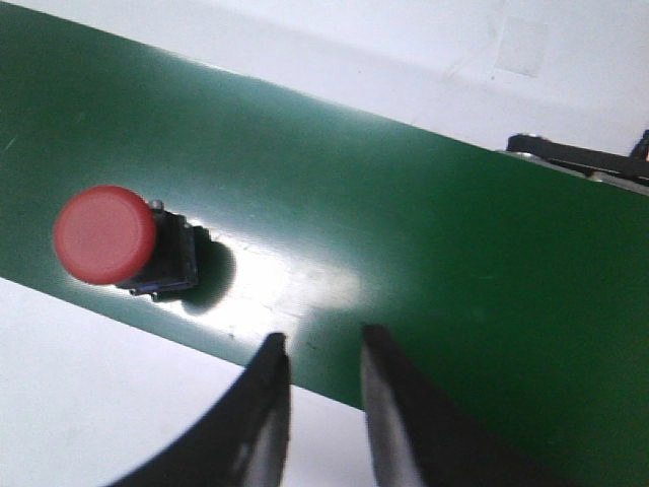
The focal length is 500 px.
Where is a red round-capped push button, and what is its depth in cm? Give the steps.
Location: (104, 228)
Endpoints: (54, 234), (155, 234)
Size in the image = 155 - 54 = 101 px
Real size: about 3.6 cm
Depth = focal length * real size / size in the image = 500 * 3.6 / 101 = 17.8 cm
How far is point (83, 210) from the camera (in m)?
0.184
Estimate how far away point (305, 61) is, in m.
0.350
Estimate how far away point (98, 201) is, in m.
0.184
